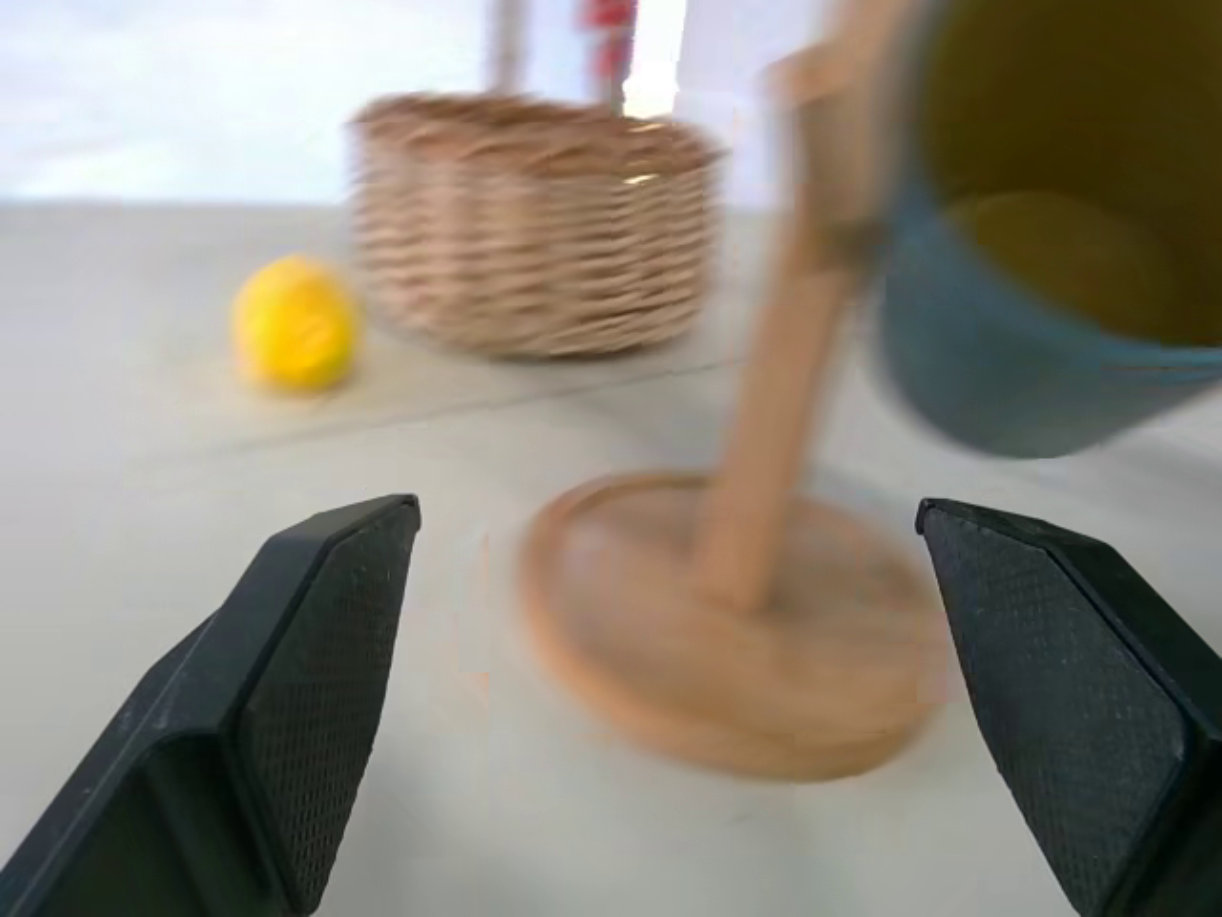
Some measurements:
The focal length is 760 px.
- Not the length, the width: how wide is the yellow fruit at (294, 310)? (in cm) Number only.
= 5.1
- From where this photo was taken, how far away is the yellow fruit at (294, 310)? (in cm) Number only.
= 31.1
